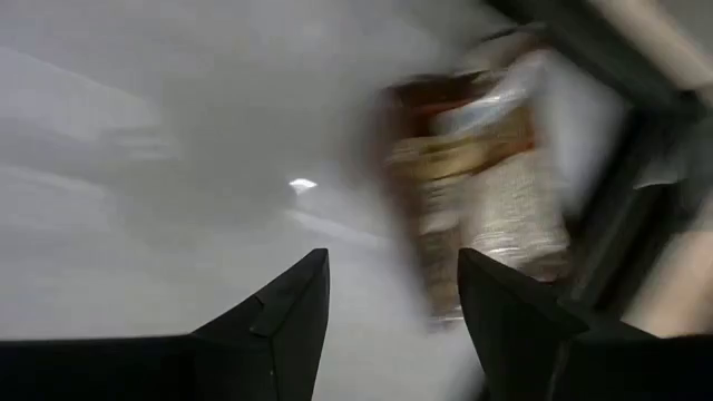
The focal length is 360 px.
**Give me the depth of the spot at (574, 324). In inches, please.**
2.5 inches.

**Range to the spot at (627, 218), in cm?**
19.9 centimetres.

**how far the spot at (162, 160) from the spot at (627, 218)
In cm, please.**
23.0 centimetres.

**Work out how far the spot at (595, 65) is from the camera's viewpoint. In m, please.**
0.169 metres.

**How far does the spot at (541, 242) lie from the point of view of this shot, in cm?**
18.8 centimetres.

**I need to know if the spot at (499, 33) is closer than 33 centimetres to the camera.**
Yep.

